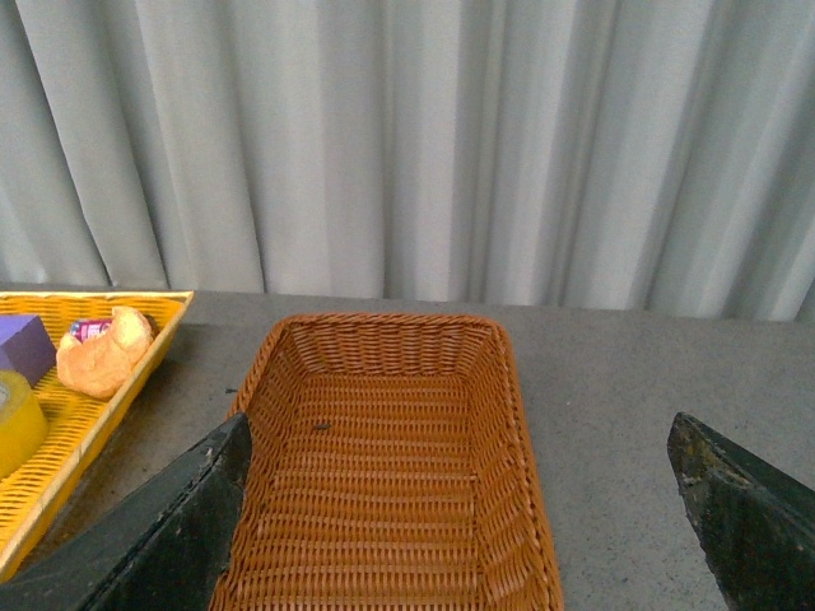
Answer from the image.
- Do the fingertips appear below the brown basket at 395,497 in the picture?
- No.
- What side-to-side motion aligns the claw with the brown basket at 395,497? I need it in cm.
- 1.9 cm left to line up with the brown basket at 395,497.
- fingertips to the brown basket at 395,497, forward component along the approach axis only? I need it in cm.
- 20.6 cm ahead.
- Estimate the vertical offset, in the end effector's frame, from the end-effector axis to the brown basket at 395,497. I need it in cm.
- The up/down move of the end effector in its own frame that lines it up with the brown basket at 395,497 is 26.9 cm down.
